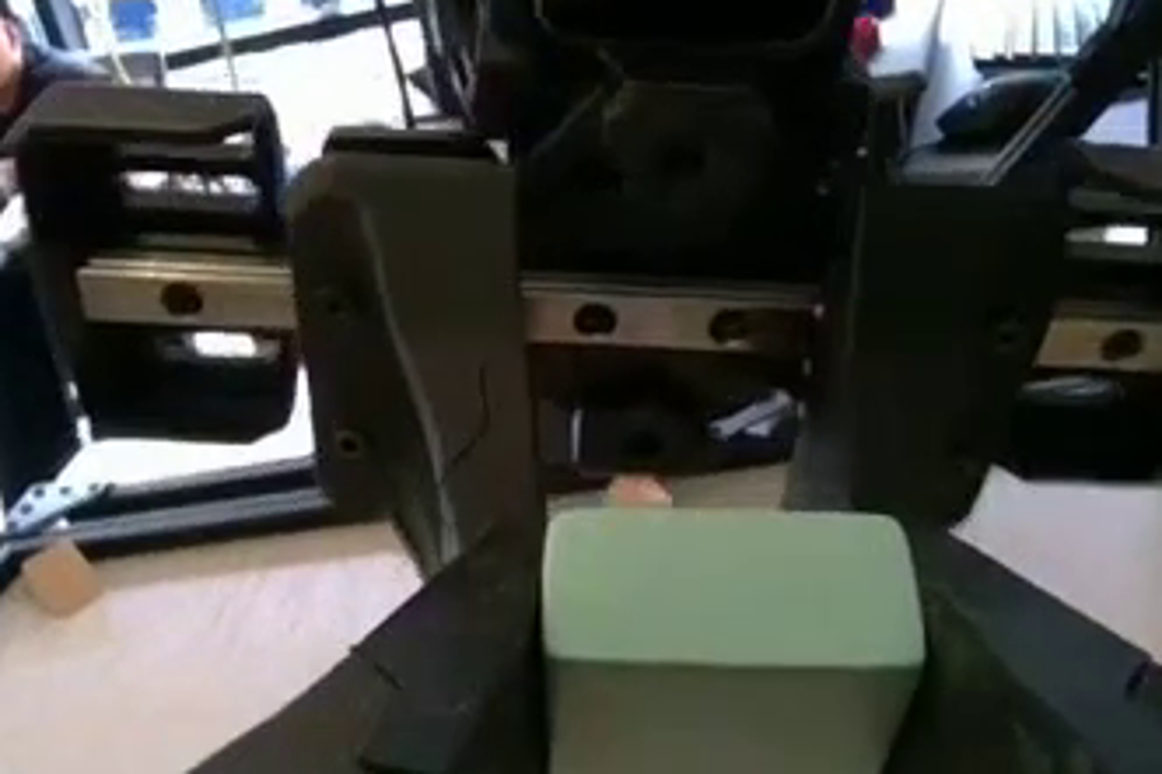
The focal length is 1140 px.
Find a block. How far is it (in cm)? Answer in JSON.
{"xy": [733, 719], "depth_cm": 8.9}
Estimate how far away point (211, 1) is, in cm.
330.2
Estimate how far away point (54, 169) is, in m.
0.15
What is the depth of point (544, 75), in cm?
16.9
